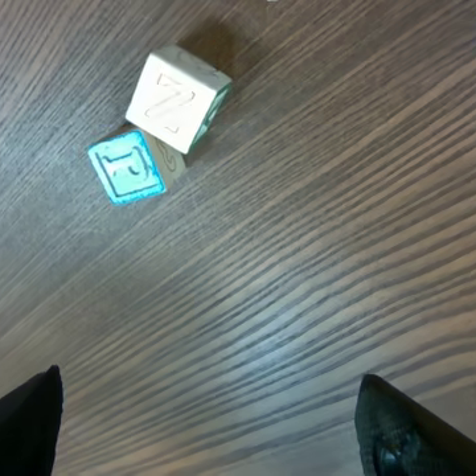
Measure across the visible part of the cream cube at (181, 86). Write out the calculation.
Actual span ≈ 3.8 cm
Edge pixels: (153, 134), (198, 58)
Apparent span = √((198 - 153)² + (134 - 58)²) = 88 px
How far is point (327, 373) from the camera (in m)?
0.256
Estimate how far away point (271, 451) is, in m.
0.303
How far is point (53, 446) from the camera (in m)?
0.092
